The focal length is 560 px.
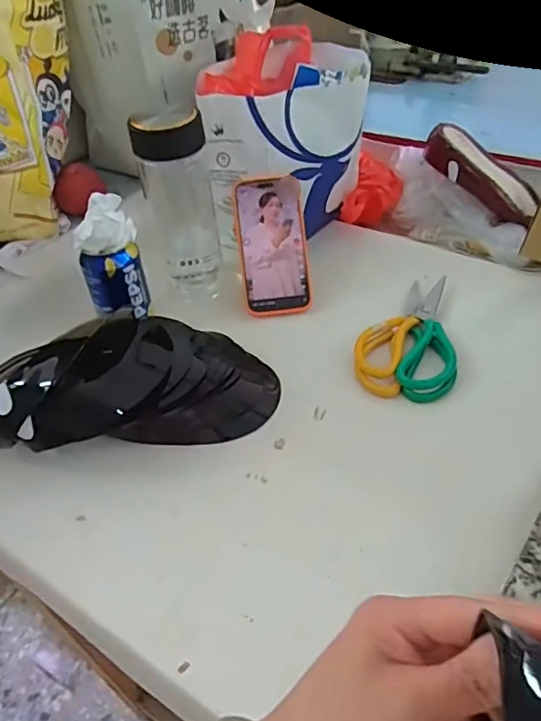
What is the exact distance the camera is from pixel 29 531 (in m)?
0.492

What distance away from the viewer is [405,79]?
44.43 inches

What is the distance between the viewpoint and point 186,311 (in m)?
0.710

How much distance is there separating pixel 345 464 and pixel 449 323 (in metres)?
0.222

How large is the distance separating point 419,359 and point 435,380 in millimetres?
42

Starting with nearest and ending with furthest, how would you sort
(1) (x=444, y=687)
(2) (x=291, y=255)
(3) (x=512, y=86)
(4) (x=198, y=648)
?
(1) (x=444, y=687), (4) (x=198, y=648), (2) (x=291, y=255), (3) (x=512, y=86)

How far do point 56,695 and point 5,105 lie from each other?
3.269ft

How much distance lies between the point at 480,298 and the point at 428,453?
24.5 centimetres

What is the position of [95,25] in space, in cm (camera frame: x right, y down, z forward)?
(-21.9, -41.8, 70.3)

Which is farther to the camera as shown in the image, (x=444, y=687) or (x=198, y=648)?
(x=198, y=648)

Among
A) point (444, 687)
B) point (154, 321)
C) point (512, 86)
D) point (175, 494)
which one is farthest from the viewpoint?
point (512, 86)

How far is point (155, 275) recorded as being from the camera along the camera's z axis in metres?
0.717

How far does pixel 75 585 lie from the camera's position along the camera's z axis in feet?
1.484

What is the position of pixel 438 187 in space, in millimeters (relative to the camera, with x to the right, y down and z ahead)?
(244, -251, 820)

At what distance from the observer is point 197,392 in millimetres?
539

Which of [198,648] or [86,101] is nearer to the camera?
[198,648]

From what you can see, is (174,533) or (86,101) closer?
(174,533)

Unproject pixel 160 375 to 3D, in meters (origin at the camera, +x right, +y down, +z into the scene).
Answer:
(-0.101, 0.014, 0.519)

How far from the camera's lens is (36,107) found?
0.662 metres

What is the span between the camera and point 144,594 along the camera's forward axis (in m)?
0.441

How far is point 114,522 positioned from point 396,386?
299mm

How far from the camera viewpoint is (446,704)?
215mm

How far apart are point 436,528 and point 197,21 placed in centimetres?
68.1
